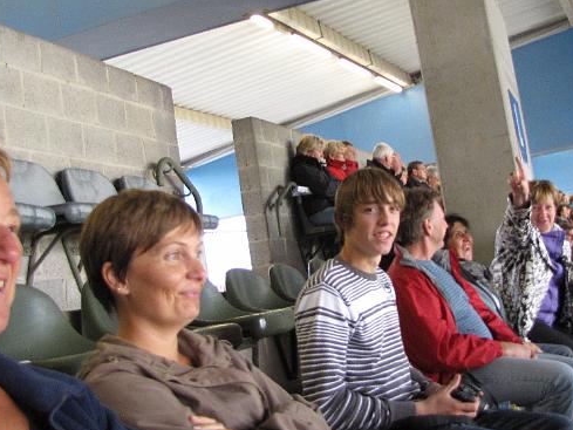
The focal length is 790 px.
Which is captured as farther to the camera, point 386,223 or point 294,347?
point 294,347

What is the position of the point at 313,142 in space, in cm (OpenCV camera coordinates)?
(20, -54, 593)

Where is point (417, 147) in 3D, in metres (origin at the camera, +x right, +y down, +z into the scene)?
(2.27, -1.17, 13.64)

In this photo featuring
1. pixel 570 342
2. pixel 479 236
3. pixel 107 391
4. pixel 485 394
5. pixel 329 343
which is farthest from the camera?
pixel 479 236

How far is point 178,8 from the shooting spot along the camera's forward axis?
593 cm

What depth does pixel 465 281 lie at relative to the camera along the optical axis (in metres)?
3.07

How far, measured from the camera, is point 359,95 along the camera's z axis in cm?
1425

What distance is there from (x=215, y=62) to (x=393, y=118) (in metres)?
4.06

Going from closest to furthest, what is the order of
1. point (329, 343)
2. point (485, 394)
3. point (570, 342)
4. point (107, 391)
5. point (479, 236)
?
point (107, 391) → point (329, 343) → point (485, 394) → point (570, 342) → point (479, 236)

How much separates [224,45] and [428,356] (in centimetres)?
883

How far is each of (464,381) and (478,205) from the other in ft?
9.55

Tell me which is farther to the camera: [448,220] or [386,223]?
[448,220]

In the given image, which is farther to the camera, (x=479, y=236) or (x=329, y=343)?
(x=479, y=236)

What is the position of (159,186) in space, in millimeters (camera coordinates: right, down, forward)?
(-758, -169, 4783)

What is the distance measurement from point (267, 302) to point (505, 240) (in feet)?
4.74

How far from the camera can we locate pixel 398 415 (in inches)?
74.3

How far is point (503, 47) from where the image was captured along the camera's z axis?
594cm

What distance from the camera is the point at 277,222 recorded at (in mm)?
5587

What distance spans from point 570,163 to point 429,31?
12854mm

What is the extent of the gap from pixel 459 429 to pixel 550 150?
12379mm

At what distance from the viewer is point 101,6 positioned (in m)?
6.14

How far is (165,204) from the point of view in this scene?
5.04 ft

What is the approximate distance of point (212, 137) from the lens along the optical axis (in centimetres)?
1478
